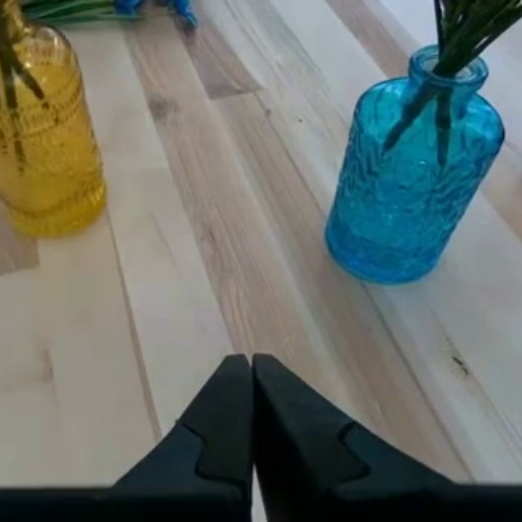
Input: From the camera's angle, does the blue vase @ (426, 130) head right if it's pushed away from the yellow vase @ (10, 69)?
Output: Yes.
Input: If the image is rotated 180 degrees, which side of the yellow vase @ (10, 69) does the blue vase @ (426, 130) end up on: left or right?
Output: Left.
